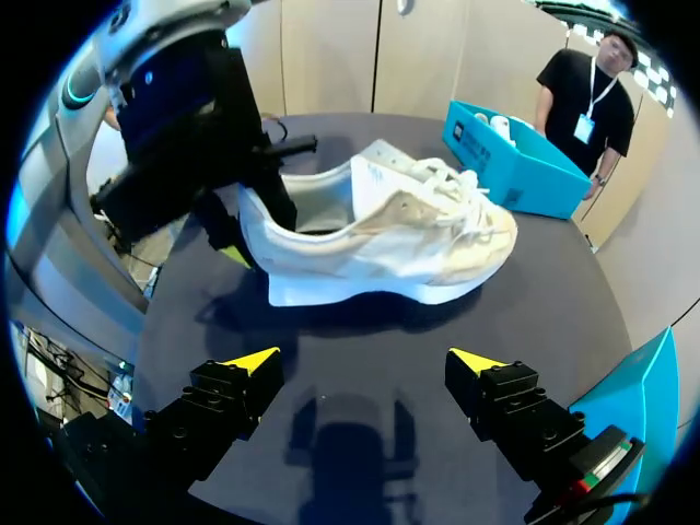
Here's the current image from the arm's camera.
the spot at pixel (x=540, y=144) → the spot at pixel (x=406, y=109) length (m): 1.21
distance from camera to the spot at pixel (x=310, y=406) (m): 0.21
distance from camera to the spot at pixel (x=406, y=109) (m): 1.38
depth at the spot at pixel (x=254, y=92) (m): 1.34
